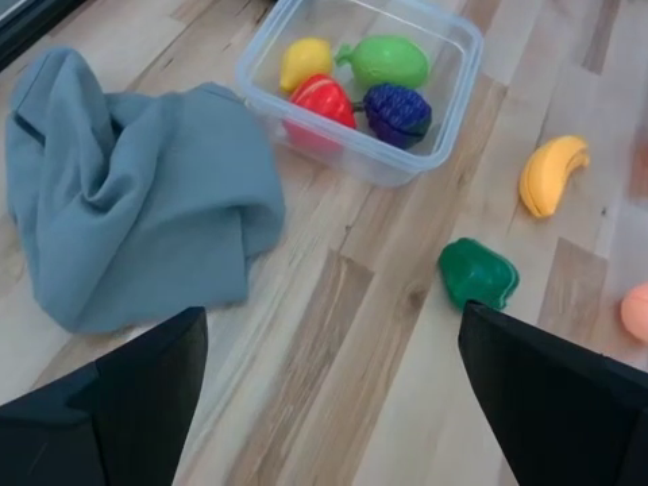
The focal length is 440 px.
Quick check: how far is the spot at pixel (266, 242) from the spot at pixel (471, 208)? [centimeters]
18.6 centimeters
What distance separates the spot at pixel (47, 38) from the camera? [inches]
14.8 inches
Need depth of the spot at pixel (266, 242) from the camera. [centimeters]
32.5 centimeters
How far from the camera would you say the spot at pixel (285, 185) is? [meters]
0.362 meters
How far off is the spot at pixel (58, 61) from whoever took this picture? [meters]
0.300 meters
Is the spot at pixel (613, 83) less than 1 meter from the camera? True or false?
True
